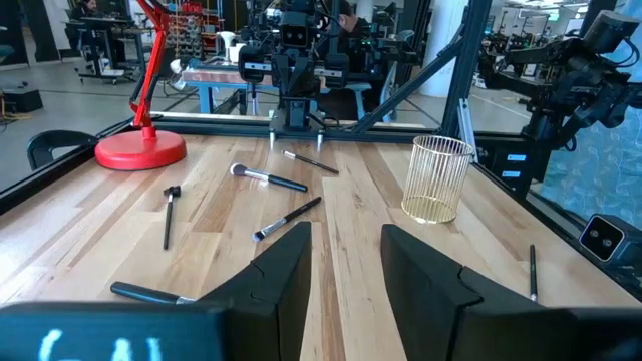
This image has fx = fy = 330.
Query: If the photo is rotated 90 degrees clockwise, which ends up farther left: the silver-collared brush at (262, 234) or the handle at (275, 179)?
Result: The silver-collared brush
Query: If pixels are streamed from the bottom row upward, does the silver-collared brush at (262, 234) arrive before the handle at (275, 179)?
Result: Yes
